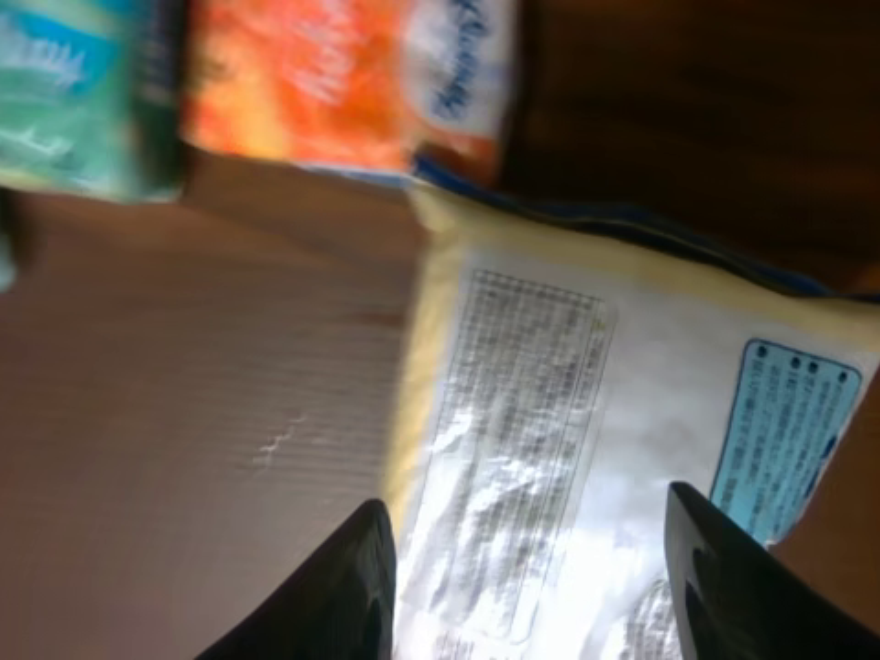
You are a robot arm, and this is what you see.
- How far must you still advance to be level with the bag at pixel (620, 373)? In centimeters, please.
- 4.7 centimeters
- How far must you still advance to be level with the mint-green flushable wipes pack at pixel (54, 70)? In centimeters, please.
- 7.3 centimeters
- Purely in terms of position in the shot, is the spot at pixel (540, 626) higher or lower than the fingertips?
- lower
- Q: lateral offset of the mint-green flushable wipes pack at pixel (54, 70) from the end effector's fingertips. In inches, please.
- 4.1 inches to the left
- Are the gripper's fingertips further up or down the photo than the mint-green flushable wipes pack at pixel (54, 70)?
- down
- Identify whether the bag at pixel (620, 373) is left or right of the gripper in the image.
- right
